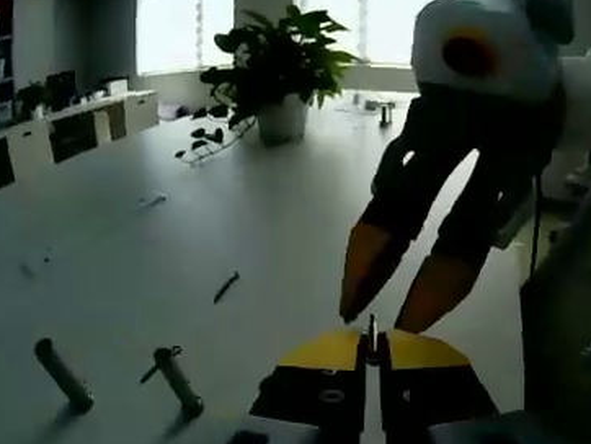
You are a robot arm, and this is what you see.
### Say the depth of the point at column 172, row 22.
About 322.5 cm

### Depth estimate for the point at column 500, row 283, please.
About 32.4 cm

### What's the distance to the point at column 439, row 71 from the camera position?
About 14.6 cm

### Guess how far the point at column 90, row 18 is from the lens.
About 397.4 cm

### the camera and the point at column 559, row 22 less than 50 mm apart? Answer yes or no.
No

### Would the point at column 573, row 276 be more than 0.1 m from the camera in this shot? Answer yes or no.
Yes

